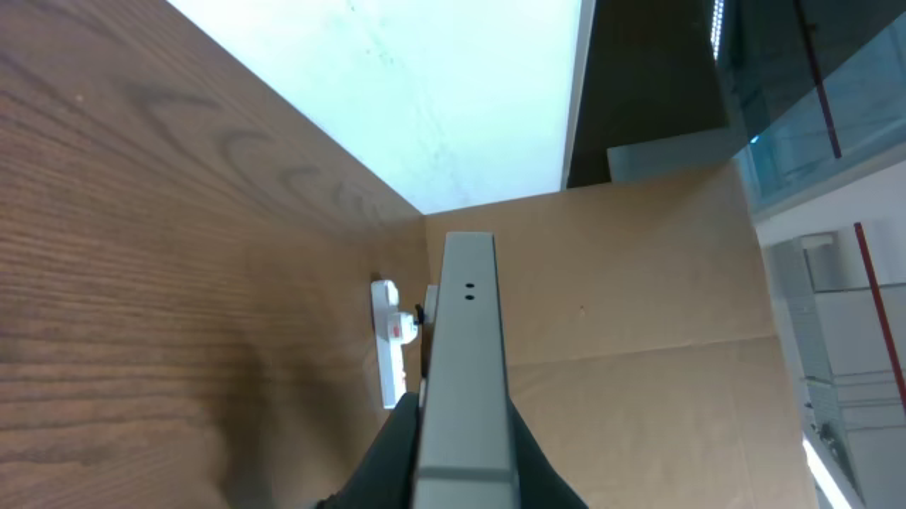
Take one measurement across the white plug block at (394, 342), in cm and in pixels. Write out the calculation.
True size ≈ 5.7 cm
Edge pixels: (377, 345), (411, 341)
Size in pixels = √((411 − 377)² + (345 − 341)²) = 34 px
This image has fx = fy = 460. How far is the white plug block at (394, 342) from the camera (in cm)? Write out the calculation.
Depth = focal length × true size / size in pixels = 460 × 5.7 / 34 = 77.1 cm
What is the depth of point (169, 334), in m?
0.336
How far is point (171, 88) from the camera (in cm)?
37.4
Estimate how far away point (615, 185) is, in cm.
112.0
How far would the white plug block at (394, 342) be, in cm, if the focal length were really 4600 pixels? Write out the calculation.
Depth = focal length × true size / size in pixels = 4600 × 5.7 / 34 = 771.2 cm
